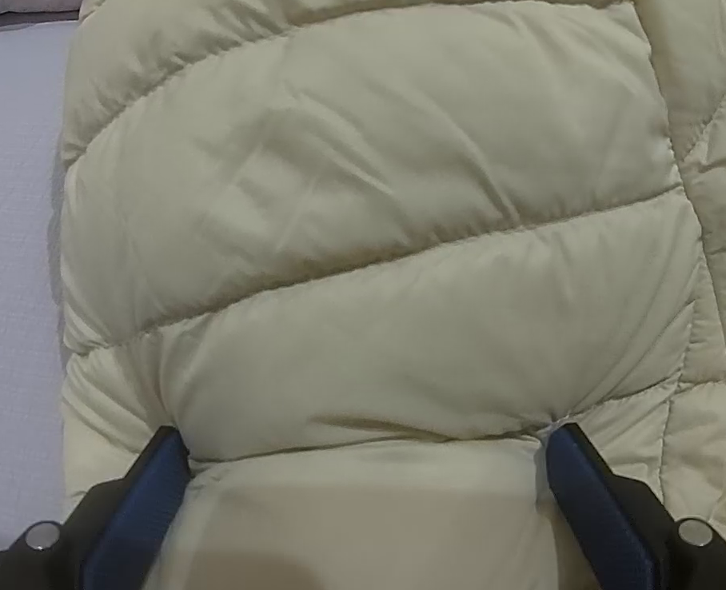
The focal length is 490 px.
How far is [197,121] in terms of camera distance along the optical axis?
0.086 meters

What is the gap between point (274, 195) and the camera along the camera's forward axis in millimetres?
84

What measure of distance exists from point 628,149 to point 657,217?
0.017m

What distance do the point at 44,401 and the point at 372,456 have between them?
10.1 cm

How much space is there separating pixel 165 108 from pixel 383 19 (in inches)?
1.85

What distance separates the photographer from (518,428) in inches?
3.86

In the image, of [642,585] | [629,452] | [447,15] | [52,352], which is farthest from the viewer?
[52,352]

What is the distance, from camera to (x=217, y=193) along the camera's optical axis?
8.5 cm

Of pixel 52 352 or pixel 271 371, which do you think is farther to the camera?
pixel 52 352

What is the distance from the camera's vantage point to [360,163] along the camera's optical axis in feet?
0.270

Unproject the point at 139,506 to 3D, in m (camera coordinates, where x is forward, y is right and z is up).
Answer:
(0.080, -0.042, -0.040)

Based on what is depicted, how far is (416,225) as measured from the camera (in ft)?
0.280

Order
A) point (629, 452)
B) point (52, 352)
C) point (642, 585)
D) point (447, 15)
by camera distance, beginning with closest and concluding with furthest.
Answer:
point (642, 585) → point (447, 15) → point (629, 452) → point (52, 352)

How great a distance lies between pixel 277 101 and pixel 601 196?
66 mm

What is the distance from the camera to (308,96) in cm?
8.2

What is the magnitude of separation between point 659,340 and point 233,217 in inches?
3.82

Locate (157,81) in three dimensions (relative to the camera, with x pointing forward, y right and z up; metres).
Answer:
(0.093, -0.044, 0.046)

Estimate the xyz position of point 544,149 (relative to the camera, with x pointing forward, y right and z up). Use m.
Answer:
(0.085, 0.034, 0.027)

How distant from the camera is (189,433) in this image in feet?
0.323

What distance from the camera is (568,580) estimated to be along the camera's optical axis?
0.084 metres

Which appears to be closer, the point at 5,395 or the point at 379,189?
the point at 379,189

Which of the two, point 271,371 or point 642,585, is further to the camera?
point 271,371

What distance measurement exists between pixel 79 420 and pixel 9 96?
0.541ft
